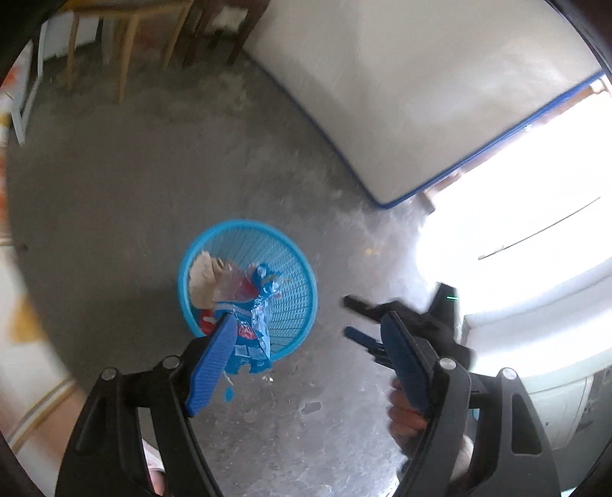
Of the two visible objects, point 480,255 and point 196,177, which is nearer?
point 196,177

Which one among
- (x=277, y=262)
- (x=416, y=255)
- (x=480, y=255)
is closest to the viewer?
(x=277, y=262)

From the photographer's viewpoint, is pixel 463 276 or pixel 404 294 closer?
pixel 404 294

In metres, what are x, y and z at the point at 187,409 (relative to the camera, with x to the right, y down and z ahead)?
(-0.041, 0.052, 0.061)

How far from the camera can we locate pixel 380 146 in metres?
0.89

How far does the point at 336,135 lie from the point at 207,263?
2.879 feet

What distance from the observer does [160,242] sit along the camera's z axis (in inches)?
19.23

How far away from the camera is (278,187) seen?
74.5cm

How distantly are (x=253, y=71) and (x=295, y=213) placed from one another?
2.868 ft

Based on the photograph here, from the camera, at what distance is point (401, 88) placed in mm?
691

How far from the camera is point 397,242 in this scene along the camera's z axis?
103.9 centimetres

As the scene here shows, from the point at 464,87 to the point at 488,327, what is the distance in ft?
6.56

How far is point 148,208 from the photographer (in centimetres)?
49.1

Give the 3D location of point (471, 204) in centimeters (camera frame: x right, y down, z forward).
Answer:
(142.6, -45.5, 161.6)

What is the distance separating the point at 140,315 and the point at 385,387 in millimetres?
808

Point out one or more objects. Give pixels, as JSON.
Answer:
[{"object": "blue mesh basket", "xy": [294, 290]}]

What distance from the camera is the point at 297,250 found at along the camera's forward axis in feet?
1.50

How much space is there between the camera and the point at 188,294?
336mm
